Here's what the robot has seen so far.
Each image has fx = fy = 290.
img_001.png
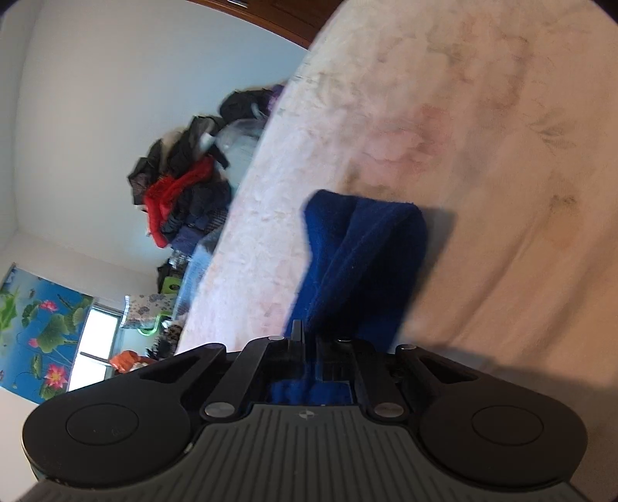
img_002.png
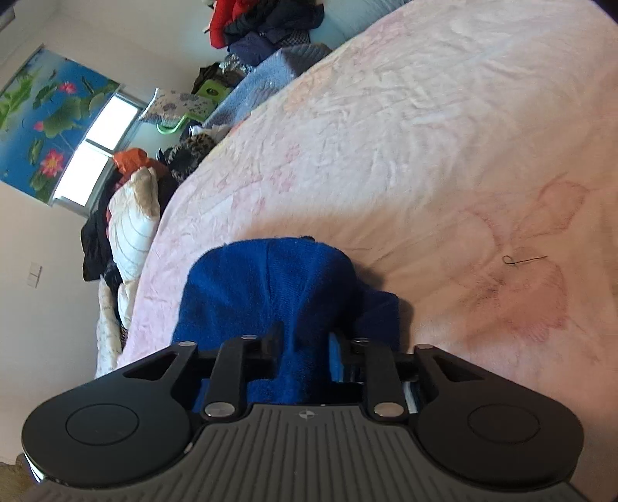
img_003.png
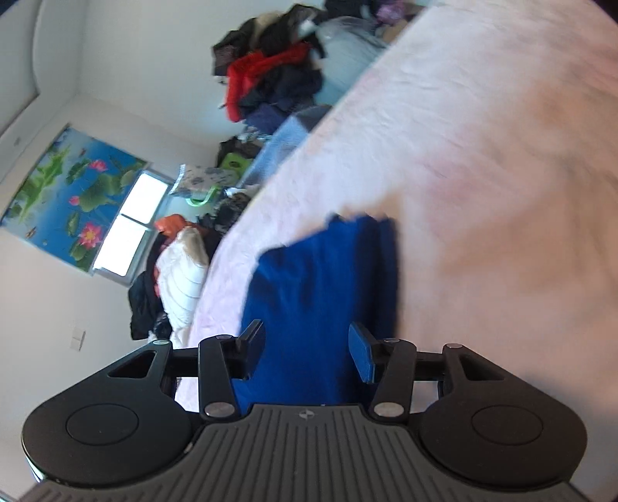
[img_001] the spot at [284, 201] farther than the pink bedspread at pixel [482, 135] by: 6.9 inches
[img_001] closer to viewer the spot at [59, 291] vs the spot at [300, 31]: the spot at [300, 31]
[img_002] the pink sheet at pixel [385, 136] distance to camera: 7.7 inches
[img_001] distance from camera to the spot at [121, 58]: 54.6 inches
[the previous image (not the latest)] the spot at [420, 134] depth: 6.8 inches
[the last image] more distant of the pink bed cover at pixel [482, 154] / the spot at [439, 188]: the spot at [439, 188]
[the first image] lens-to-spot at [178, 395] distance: 2.3 inches
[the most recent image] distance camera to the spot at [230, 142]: 103.6 inches
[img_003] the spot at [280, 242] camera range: 18.2 inches
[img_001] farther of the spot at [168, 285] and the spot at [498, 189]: the spot at [168, 285]
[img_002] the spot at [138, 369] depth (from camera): 2.8 inches
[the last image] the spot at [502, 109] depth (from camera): 6.4 inches
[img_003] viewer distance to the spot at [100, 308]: 72.6 inches
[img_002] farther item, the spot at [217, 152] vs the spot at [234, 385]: the spot at [217, 152]
